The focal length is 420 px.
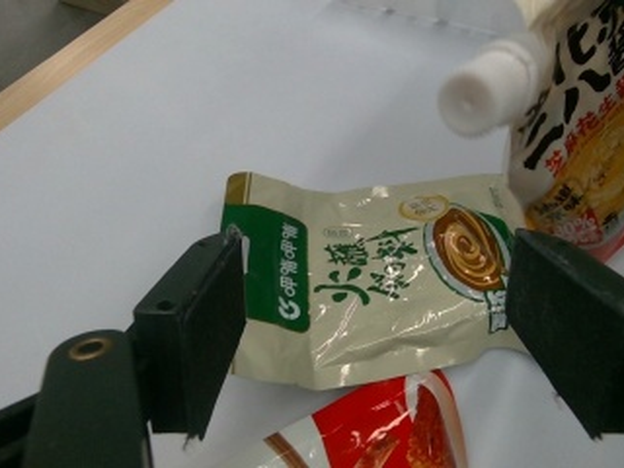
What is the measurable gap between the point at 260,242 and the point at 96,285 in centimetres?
11.0

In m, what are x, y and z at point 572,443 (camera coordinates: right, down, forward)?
(0.113, 0.091, 0.177)

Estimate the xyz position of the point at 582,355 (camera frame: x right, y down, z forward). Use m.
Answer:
(0.048, 0.022, 0.072)

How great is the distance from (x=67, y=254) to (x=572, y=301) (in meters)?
0.284

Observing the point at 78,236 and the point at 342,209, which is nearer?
the point at 342,209

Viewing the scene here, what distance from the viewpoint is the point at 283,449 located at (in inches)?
7.24

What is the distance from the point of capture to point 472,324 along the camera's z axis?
0.191m

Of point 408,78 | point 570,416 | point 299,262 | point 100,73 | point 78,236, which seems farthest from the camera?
point 100,73

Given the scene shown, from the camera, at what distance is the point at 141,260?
264 millimetres

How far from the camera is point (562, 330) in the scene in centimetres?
7.8

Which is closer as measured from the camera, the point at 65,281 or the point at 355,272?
the point at 355,272

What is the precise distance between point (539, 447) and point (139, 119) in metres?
0.338

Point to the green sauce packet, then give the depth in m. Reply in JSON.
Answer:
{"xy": [367, 279], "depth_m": 0.221}

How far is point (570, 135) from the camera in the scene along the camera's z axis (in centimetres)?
14.8

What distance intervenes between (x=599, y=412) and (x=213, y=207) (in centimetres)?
24.3

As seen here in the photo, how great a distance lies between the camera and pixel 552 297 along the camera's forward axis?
81 mm

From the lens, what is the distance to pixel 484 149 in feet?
0.901

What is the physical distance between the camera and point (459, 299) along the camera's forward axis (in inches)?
7.67
